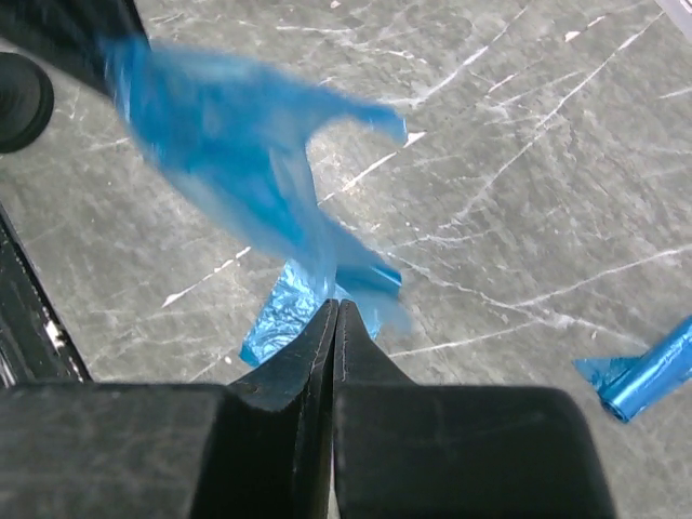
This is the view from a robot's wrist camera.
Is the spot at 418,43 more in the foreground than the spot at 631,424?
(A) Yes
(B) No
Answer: (B) No
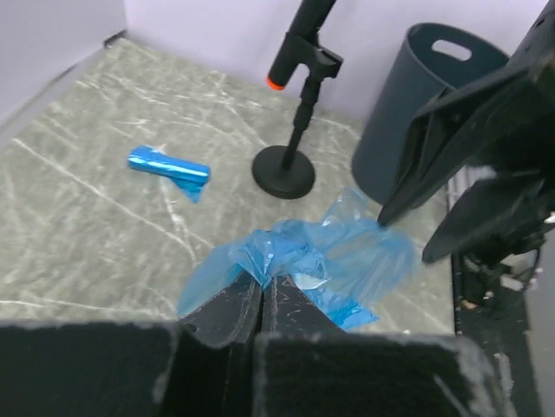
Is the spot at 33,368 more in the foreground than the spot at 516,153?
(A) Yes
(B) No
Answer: (A) Yes
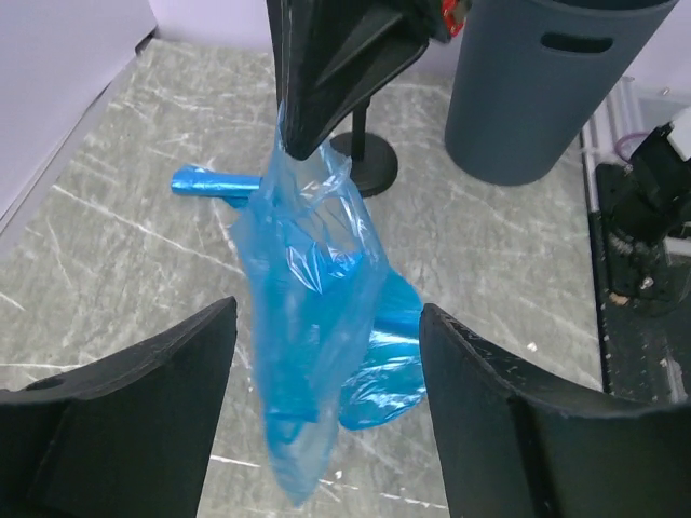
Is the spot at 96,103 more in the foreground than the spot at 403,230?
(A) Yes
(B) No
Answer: (B) No
